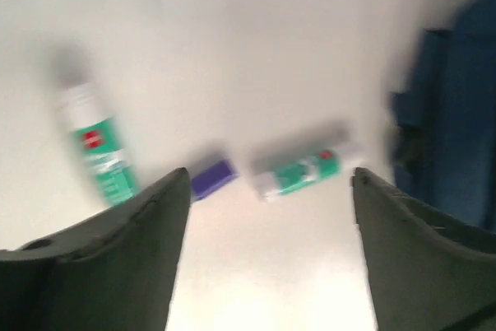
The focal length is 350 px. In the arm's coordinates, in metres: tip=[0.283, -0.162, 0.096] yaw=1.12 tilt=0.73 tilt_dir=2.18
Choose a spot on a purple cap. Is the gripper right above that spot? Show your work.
Purple cap: at (218, 174)
Where the gripper would land: (218, 131)
Offset right in the picture ≈ -0.003 m
Offset up in the picture ≈ -0.026 m
Picture right, in the arm's axes = (cos(yaw), sin(yaw)) = (cos(1.12), sin(1.12)) = (0.436, 0.900)
Picture up, in the arm's axes = (-sin(yaw), cos(yaw)) = (-0.900, 0.436)
Move = offset right · picture right + offset up · picture up = -0.003 · (0.436, 0.900) + (-0.026) · (-0.900, 0.436) = (0.022, -0.014) m
New position = tip + move = (0.283, -0.162) + (0.022, -0.014) = (0.305, -0.176) m
Length of the move = √(0.022² + (-0.014)²) = 0.026 m
Lined up (within 0.02 m)? 0.026 ≥ 0.02, so no
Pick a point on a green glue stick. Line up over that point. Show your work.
Green glue stick: at (82, 110)
Where the gripper would land: (218, 131)
Offset right in the picture ≈ -0.074 m
Offset up in the picture ≈ 0.021 m
Picture right, in the arm's axes = (cos(yaw), sin(yaw)) = (cos(1.12), sin(1.12)) = (0.436, 0.900)
Picture up, in the arm's axes = (-sin(yaw), cos(yaw)) = (-0.900, 0.436)
Move = offset right · picture right + offset up · picture up = -0.074 · (0.436, 0.900) + 0.021 · (-0.900, 0.436) = (-0.051, -0.057) m
New position = tip + move = (0.283, -0.162) + (-0.051, -0.057) = (0.232, -0.219) m
Length of the move = √((-0.051)² + (-0.057)²) = 0.076 m
Already lined up (within 0.02 m)? 0.076 ≥ 0.02, so no
